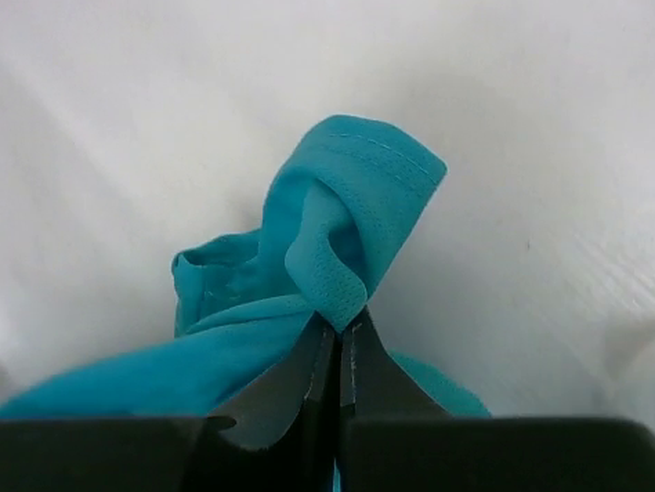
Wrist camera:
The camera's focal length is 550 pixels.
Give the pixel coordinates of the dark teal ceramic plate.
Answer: No dark teal ceramic plate in view.
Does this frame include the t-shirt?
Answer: Yes.
